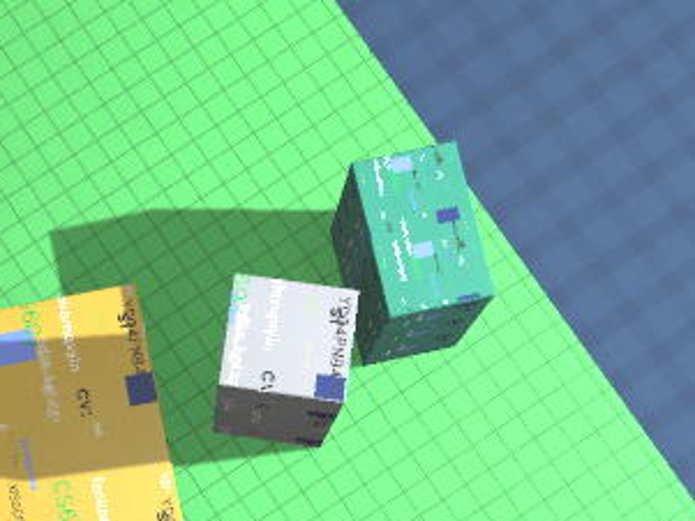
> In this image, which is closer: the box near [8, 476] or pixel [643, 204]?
box near [8, 476]
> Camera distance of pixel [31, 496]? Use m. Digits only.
1.22
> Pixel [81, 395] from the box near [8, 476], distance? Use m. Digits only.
0.07
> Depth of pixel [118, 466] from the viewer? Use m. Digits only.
1.23
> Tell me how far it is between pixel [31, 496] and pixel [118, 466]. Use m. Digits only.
0.06
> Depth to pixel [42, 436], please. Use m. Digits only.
1.23
